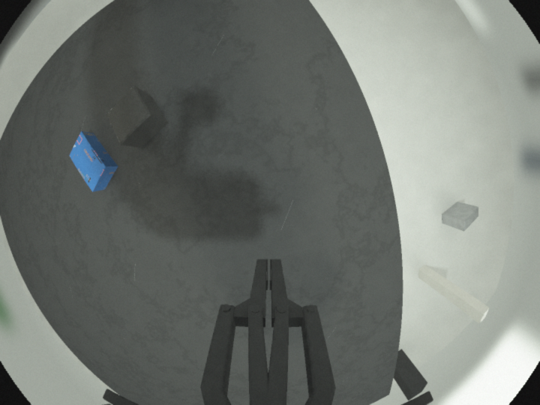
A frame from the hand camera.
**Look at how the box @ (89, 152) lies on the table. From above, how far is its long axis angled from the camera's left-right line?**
45 degrees.

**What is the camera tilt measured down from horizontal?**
79 degrees.

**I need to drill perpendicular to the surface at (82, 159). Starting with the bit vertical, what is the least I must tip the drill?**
0 degrees.

